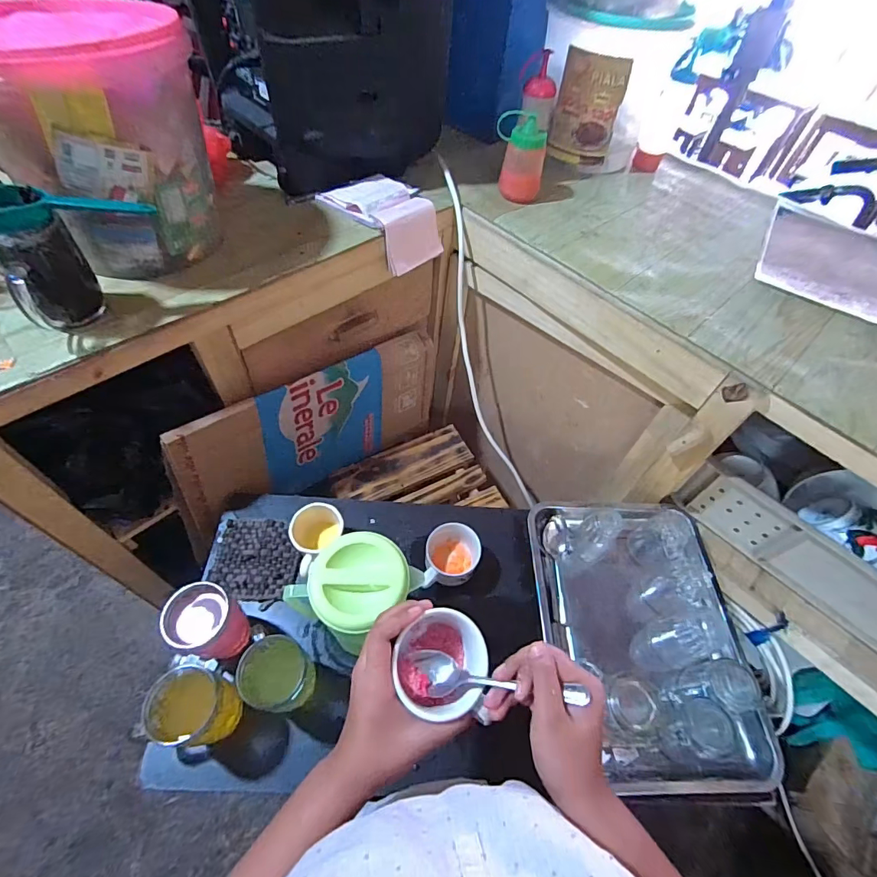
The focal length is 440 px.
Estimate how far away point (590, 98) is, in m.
0.81
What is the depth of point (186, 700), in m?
0.49
